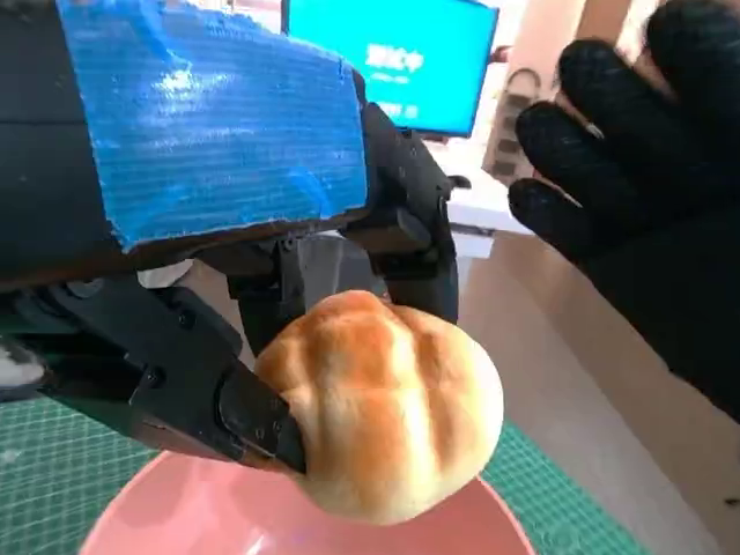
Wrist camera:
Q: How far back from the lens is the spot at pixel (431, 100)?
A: Roughly 124.8 centimeters from the viewpoint.
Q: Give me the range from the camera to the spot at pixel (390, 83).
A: 121.0 centimeters from the camera.
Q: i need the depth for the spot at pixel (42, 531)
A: Roughly 27.6 centimeters.
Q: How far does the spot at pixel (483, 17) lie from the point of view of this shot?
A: 117.5 centimeters, roughly.
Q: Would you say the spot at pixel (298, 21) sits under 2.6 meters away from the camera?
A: Yes
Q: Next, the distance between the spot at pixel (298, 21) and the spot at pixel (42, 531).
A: The distance is about 114.1 centimeters.
